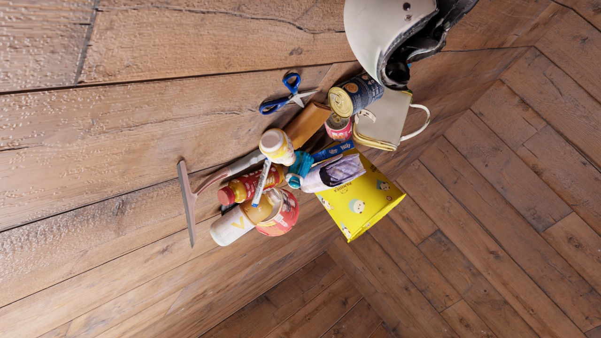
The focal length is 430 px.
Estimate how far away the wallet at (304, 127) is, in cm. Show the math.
Edges: (328, 106), (292, 144)
Physical size parallel to the image plane ≈ 11.8 cm
Apparent size = √((328 - 292)² + (144 - 106)²) = 52 px
Distance from the camera = focal length × physical size / apparent size = 430 × 11.8 / 52 = 97.6 cm
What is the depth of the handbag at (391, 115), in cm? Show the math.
Edges: (356, 142), (412, 93)
Physical size parallel to the image plane ≈ 18.9 cm
Apparent size = √((412 - 356)² + (142 - 93)²) = 74 px
Distance from the camera = focal length × physical size / apparent size = 430 × 18.9 / 74 = 109.8 cm
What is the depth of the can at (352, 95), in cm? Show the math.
Edges: (332, 110), (382, 85)
Physical size parallel to the image plane ≈ 12.6 cm
Apparent size = √((382 - 332)² + (110 - 85)²) = 56 px
Distance from the camera = focal length × physical size / apparent size = 430 × 12.6 / 56 = 96.8 cm
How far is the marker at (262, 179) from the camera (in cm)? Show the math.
Edges: (269, 158), (253, 207)
Physical size parallel to the image plane ≈ 11.5 cm
Apparent size = √((269 - 253)² + (207 - 158)²) = 52 px
Distance from the camera = focal length × physical size / apparent size = 430 × 11.5 / 52 = 95.1 cm
